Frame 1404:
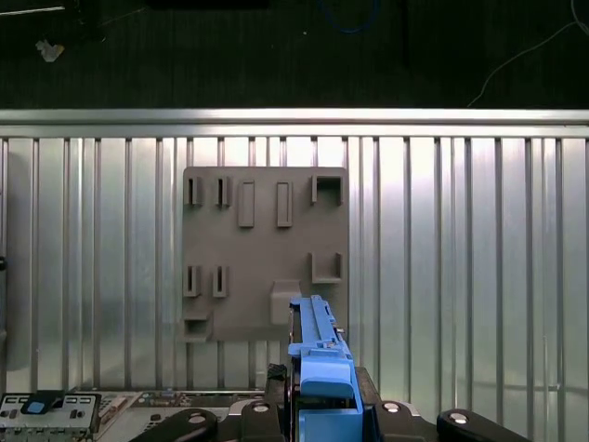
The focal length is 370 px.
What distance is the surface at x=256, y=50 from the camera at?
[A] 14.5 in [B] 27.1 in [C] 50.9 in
C
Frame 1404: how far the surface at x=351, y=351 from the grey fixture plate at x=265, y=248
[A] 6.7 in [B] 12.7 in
A
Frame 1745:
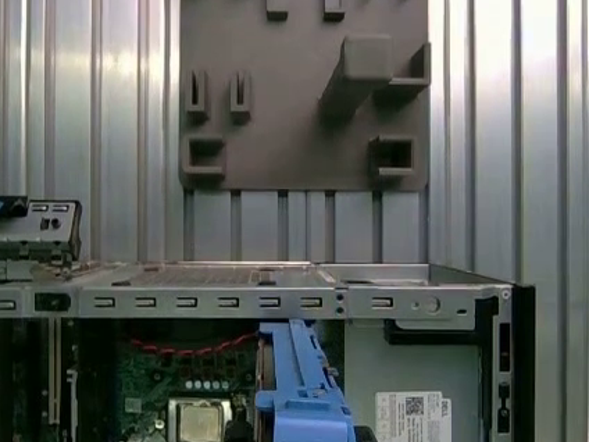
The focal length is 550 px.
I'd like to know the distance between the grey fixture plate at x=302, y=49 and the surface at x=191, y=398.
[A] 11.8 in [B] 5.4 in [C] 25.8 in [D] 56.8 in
A
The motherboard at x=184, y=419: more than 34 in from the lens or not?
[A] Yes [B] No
B
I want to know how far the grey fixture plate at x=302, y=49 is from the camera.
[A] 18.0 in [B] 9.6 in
A
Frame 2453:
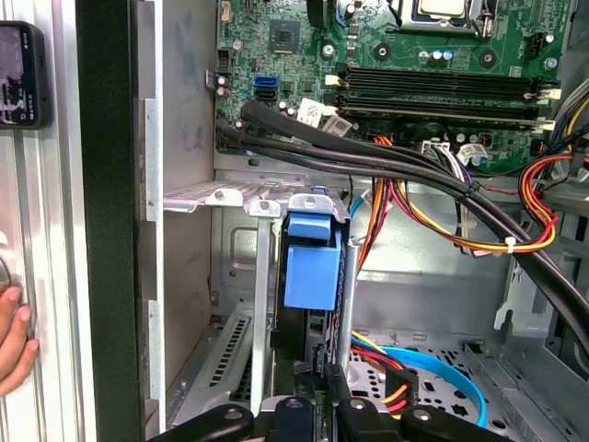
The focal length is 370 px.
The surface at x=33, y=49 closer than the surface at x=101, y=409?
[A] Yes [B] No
B
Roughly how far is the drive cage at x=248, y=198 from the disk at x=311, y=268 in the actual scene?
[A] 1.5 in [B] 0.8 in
A
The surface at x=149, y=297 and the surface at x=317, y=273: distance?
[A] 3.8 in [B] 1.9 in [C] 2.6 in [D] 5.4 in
C
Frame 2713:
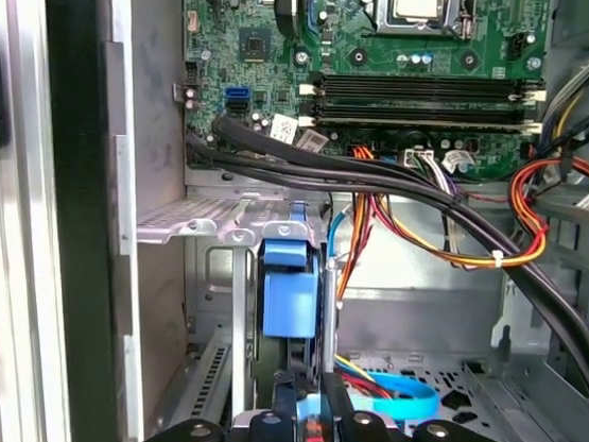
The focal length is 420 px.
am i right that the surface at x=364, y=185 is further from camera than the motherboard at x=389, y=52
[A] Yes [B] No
B
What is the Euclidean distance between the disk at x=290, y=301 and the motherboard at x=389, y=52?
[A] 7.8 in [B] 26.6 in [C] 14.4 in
A
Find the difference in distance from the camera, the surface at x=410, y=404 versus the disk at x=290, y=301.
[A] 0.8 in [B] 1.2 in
B
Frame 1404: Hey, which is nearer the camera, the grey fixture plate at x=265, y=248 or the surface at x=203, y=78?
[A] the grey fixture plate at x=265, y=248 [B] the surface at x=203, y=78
A
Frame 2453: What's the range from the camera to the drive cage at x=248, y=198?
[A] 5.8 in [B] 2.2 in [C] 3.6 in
A
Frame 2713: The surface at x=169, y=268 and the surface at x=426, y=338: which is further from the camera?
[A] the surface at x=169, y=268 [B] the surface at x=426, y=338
B
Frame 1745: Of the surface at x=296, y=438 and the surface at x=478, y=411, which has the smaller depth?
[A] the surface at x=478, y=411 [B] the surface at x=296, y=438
B
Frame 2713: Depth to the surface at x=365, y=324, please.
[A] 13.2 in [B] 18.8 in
A
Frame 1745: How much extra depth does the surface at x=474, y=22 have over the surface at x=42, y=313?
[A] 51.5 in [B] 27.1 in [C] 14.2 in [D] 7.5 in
D
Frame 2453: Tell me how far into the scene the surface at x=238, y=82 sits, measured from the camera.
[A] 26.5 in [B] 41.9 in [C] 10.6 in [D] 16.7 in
C
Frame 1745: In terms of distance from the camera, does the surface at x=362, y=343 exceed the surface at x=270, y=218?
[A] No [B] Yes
A
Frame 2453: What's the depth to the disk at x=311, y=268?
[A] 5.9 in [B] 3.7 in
A
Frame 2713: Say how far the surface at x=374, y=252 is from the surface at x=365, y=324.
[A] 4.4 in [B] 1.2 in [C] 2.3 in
C
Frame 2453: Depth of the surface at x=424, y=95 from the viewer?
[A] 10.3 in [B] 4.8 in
A
